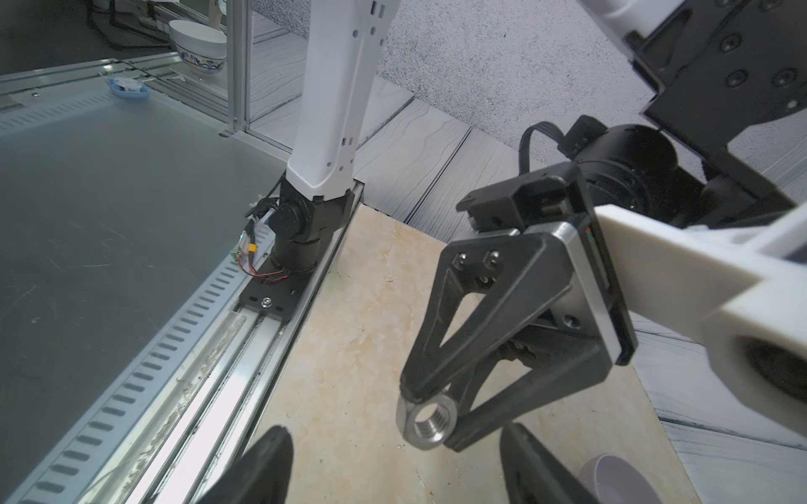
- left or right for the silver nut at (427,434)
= right
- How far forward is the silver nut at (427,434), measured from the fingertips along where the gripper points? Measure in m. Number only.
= 0.018
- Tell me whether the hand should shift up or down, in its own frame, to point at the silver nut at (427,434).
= down
